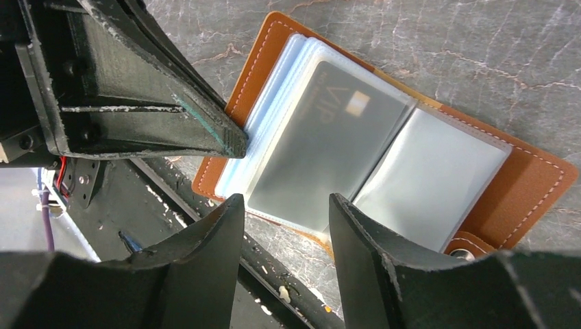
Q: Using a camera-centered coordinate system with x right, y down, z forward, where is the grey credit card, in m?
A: 0.024, -0.015, 0.145
